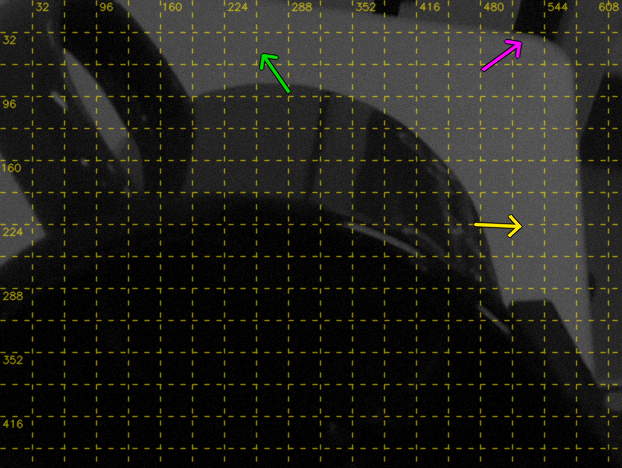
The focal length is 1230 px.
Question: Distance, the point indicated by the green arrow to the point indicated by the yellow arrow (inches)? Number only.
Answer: 7.4

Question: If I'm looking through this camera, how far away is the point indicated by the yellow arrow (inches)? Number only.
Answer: 26.1

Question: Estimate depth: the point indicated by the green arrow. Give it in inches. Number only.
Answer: 28.9

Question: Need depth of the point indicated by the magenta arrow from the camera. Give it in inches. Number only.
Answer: 30.1

